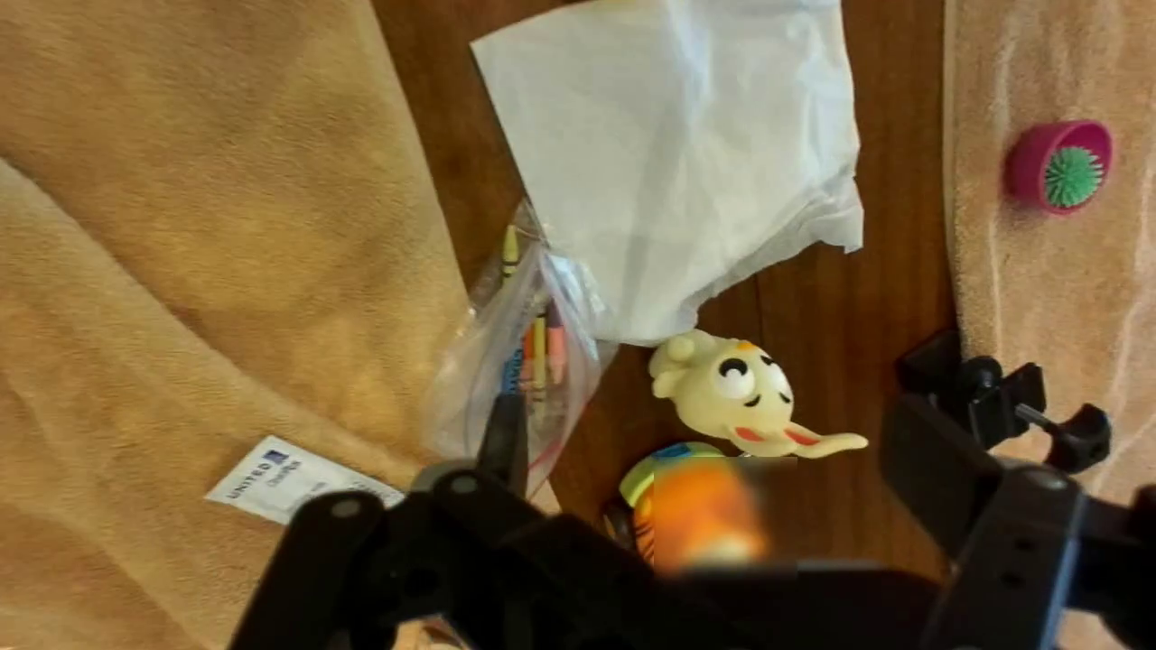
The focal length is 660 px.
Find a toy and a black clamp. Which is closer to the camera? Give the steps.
Toy: pixel (720, 377), depth: about 33.4 cm
Black clamp: pixel (993, 403), depth: about 42.2 cm
Comparison: 33.4 < 42.2
Answer: toy
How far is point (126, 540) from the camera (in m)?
0.32
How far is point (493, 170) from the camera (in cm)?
34.0
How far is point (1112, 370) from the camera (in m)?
0.55
